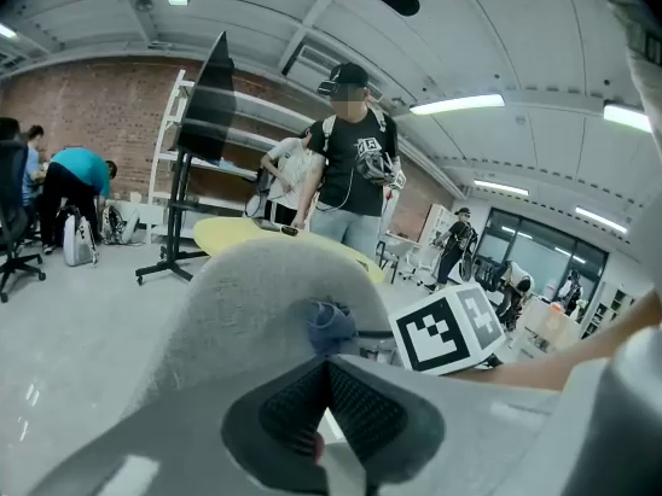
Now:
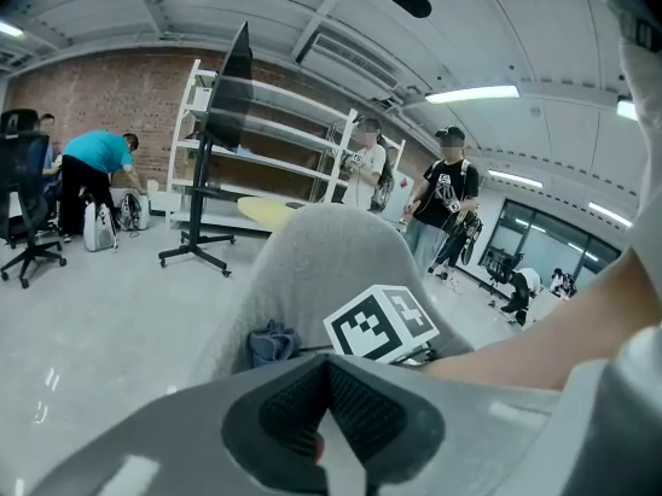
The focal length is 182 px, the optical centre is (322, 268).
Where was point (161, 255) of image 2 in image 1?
[138, 272]
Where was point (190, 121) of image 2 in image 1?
[172, 132]
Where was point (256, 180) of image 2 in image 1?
[240, 193]
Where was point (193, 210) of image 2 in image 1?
[170, 226]
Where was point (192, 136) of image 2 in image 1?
[174, 148]
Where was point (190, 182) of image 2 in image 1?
[169, 196]
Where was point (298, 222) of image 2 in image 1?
[224, 266]
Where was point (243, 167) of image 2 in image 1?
[227, 180]
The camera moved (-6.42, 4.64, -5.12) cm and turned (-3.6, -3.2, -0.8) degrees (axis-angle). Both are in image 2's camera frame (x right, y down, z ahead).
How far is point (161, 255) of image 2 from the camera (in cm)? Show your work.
Same point in image 1: (138, 272)
Lens distortion: too large to triangulate
Depth by eye ≈ 110.4 cm
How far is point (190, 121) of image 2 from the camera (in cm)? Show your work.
Same point in image 1: (172, 132)
Lens distortion: too large to triangulate
Depth by eye ≈ 161.9 cm
